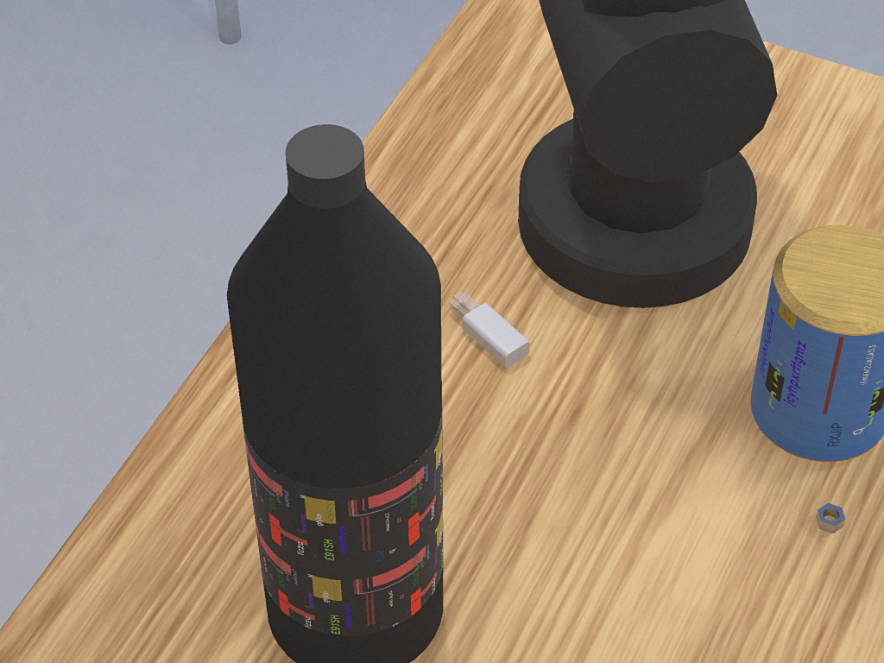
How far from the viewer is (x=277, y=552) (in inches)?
35.82

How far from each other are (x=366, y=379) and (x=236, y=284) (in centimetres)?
6.6

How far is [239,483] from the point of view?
41.24 inches

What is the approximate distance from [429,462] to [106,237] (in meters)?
1.487

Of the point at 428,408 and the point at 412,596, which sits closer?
the point at 428,408

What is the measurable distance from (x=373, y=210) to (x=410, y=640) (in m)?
0.264

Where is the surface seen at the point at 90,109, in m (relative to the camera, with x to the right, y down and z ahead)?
(-0.429, -0.271, 2.447)

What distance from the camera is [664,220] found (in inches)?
43.79

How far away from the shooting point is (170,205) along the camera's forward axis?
233.8cm

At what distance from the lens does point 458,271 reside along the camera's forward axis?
1.146 metres

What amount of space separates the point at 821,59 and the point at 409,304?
0.552m

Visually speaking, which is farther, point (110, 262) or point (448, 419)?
point (110, 262)

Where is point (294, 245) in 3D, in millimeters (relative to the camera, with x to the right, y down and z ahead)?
(-57, -33, 779)

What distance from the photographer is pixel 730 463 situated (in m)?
1.055

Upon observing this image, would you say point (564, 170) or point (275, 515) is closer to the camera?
point (275, 515)

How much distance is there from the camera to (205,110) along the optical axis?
244.5cm

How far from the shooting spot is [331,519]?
0.869m
